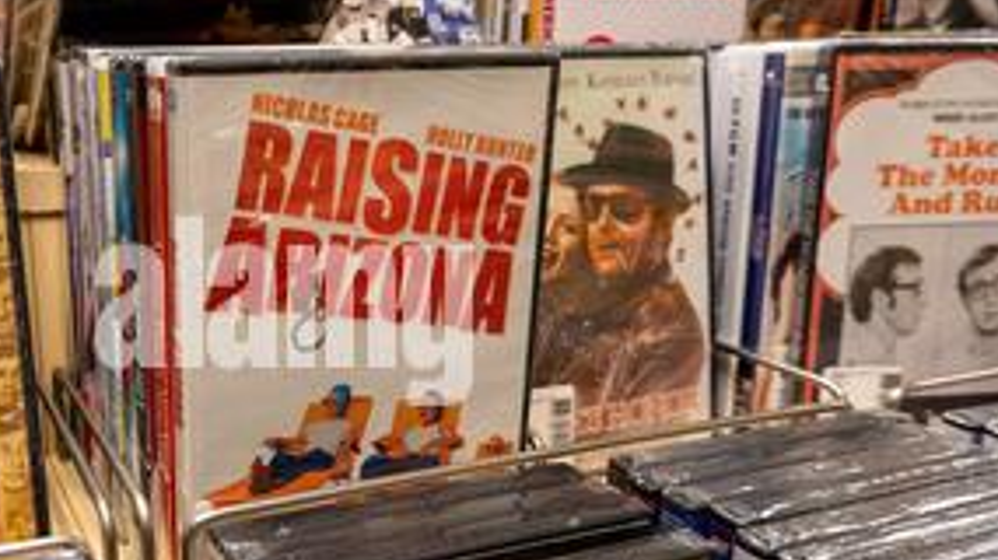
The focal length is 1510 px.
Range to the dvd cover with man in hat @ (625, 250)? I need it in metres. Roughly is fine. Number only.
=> 0.56
